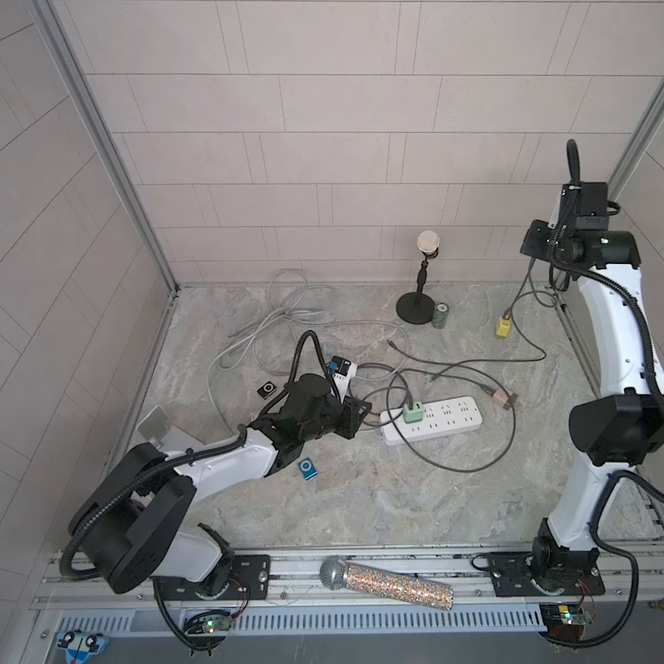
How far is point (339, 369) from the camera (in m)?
0.753
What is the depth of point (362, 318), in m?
1.130
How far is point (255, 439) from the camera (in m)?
0.604
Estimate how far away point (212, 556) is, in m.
0.609
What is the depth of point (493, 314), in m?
1.143
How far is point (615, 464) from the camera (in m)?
0.551
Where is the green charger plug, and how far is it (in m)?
(413, 414), 0.880 m
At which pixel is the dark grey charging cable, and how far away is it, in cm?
(453, 369), 102.2 cm
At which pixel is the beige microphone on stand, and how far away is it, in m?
(415, 308), 1.138 m
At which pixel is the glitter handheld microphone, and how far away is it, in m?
(335, 574), 0.701 m
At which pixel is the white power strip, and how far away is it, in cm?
(455, 416), 91.8 cm
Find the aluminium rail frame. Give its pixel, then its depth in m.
(636, 577), 0.680 m
